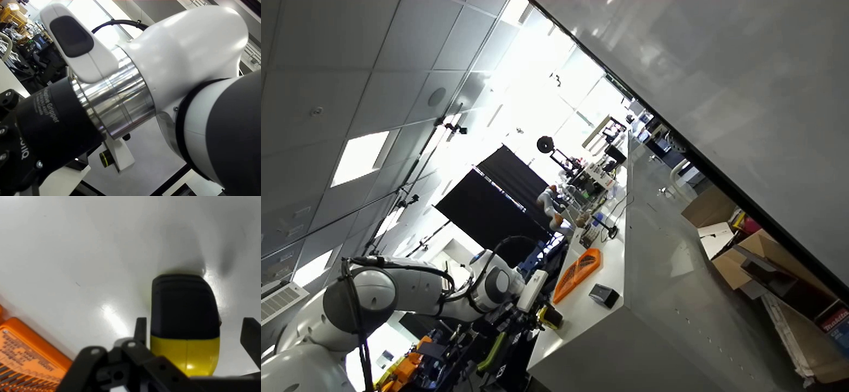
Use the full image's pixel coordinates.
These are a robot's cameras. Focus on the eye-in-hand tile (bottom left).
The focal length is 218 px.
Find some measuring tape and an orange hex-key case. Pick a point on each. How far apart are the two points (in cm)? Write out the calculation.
Measuring tape: at (186, 309), depth ~ 14.3 cm
Orange hex-key case: at (27, 357), depth ~ 23.8 cm
Difference in the image plane ~ 16.8 cm
Depth difference = 23.8 - 14.3 = 9.5 cm
Distance = sqrt(difference in the image plane**2 + depth difference**2) = sqrt(16.8**2 + 9.5**2) = 19.3 cm
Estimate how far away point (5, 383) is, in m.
0.280
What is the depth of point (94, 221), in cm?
16.1
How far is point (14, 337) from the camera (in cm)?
22.1
